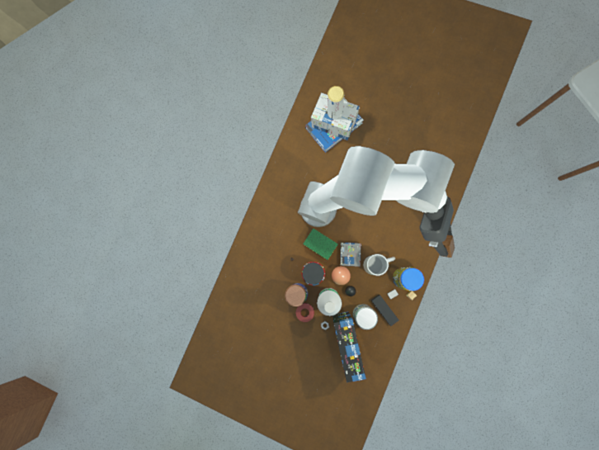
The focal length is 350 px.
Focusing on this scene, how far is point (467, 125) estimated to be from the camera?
1.314 meters

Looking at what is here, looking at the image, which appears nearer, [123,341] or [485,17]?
[485,17]

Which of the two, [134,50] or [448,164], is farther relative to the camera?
[134,50]

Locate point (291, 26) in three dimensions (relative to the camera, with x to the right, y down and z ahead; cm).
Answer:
(-4.8, -124.0, 219.4)

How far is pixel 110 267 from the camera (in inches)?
82.12

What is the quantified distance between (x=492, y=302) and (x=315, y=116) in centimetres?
144.6

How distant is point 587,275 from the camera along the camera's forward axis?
187.7 centimetres

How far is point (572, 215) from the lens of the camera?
1922mm

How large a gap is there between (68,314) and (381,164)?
2.189 metres

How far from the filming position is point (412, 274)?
113.1 cm

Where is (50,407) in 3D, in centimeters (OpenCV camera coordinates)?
(-146.3, 107.4, 199.2)

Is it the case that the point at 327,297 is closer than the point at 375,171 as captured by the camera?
No

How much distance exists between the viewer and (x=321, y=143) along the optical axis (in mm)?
1320

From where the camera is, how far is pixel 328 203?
0.917 meters

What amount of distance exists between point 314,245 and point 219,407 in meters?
0.690

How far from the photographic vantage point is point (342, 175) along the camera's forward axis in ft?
2.343

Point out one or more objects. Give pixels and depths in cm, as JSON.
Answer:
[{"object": "ball", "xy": [341, 275], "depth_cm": 121.3}, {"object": "block", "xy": [384, 310], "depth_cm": 121.9}, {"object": "box", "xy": [334, 125], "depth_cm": 123.1}]

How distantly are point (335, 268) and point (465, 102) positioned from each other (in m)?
0.801
